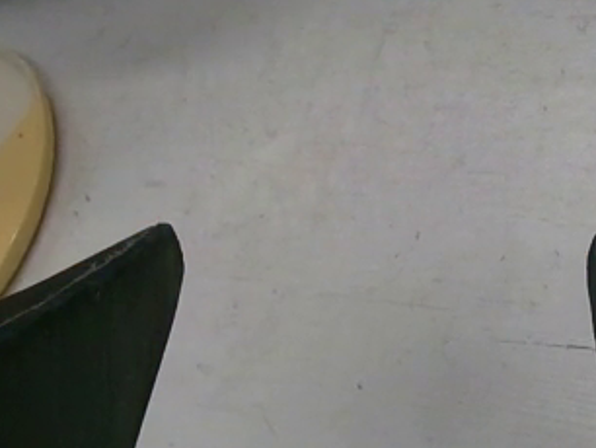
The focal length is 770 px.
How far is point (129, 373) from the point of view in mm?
134

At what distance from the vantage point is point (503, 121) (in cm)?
28.9

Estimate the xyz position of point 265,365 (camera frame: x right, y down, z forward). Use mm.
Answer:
(-11, 52, 296)

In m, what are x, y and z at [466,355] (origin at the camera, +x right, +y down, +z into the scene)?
(0.058, 0.045, 0.261)

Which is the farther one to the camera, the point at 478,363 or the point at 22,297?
the point at 478,363

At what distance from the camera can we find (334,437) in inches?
10.71

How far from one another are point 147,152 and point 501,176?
171 mm

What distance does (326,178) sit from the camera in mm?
317

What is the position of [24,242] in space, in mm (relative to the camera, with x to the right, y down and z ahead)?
(-124, 8, 373)

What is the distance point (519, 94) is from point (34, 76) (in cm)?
25.6

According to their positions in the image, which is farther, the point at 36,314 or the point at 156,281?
the point at 156,281

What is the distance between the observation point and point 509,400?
248mm

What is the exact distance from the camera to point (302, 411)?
28.2 centimetres

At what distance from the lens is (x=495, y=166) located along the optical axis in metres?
0.283

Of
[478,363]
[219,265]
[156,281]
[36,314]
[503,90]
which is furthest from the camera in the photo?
[219,265]

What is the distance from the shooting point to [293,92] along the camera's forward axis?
343 mm

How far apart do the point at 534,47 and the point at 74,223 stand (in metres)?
0.223

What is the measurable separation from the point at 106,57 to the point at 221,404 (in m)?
0.204

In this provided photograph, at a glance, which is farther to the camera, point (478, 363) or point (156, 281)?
point (478, 363)

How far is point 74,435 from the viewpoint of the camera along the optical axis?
0.375 feet

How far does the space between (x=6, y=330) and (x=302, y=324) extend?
20.0 cm

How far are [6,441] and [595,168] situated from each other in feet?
0.732

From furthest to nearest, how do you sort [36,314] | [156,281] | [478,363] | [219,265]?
[219,265]
[478,363]
[156,281]
[36,314]
